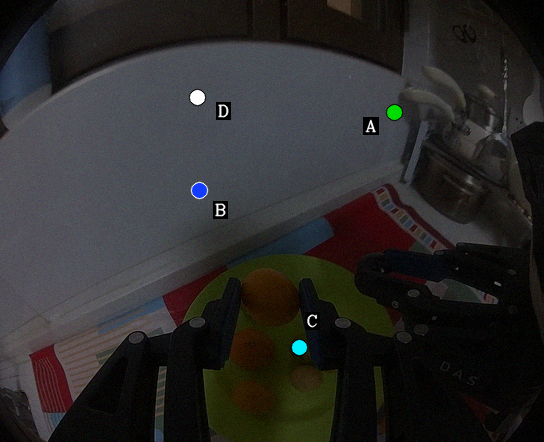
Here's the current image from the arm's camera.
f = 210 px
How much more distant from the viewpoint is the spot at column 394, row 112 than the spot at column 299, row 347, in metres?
Around 0.114 metres deeper.
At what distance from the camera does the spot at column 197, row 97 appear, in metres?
I'd estimate 0.129 metres.
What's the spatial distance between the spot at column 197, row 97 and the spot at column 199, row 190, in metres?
0.086 metres or so.
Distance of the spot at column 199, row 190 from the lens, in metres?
Roughly 0.184 metres from the viewpoint.
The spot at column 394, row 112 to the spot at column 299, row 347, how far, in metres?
About 0.386 metres apart.
